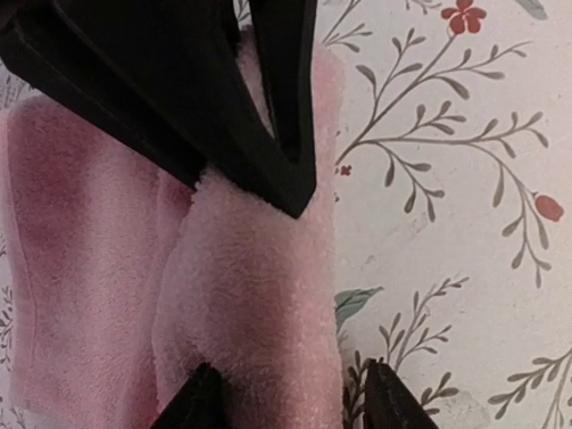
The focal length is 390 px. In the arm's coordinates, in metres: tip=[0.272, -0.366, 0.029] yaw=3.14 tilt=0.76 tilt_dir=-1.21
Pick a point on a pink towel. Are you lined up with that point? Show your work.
Pink towel: at (146, 279)
Where the gripper would land if lowered vertically: (294, 379)
Offset right in the picture ≈ -0.065 m
Offset up in the picture ≈ 0.027 m
Picture right, in the arm's axes = (cos(yaw), sin(yaw)) = (cos(3.14), sin(3.14)) = (-1.000, 0.002)
Picture up, in the arm's axes = (-sin(yaw), cos(yaw)) = (-0.002, -1.000)
Move = offset right × picture right + offset up × picture up = -0.065 × (-1.000, 0.002) + 0.027 × (-0.002, -1.000) = (0.065, -0.027) m
Goal = tip + move = (0.272, -0.366) + (0.065, -0.027) = (0.337, -0.393) m
Distance to move = √(0.065² + (-0.027)²) = 0.070 m
Lined up (within 0.02 m)? 0.070 ≥ 0.02, so no
